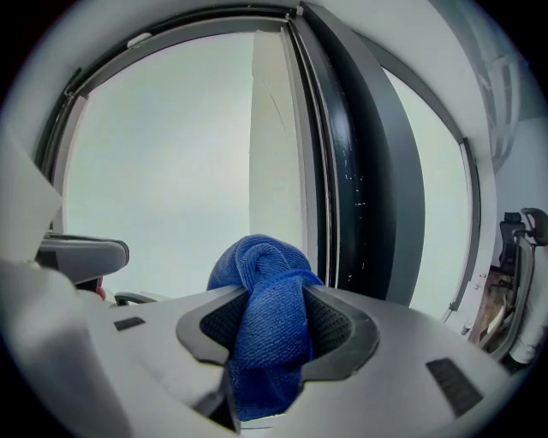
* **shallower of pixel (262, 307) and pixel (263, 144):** Pixel (262, 307)
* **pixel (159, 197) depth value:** 181mm
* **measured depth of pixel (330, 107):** 120mm
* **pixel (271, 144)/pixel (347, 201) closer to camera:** Pixel (347, 201)
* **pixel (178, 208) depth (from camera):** 187mm
